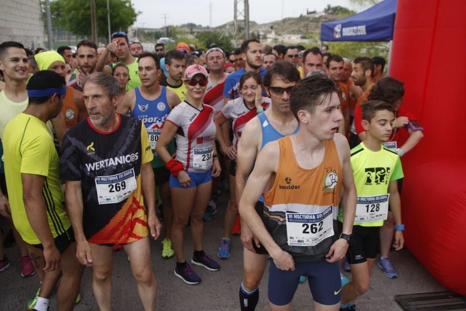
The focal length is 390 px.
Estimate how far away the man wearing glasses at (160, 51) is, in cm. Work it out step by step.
Opposite edges: (159, 43), (159, 58)
Actual size ~ 38.8 cm
Size in pixels = 58 - 43 = 15 px
Distance from the camera = focal length * actual size / size in pixels = 390 * 38.8 / 15 = 1008.8 cm
